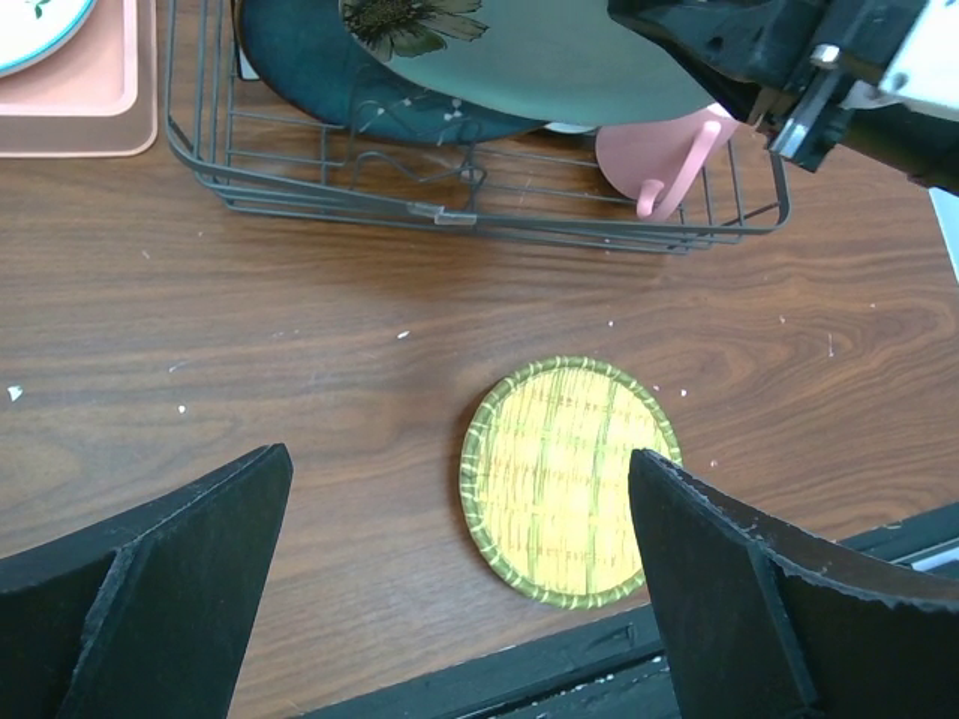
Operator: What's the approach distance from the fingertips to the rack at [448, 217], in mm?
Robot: Approx. 212 mm.
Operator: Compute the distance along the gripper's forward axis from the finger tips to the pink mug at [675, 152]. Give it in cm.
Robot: Approx. 31.8 cm.
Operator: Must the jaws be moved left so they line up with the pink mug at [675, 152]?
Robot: No.
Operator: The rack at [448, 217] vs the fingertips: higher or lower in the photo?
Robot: Higher.
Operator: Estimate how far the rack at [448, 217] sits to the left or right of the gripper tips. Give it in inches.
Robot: Left 0.6 in.
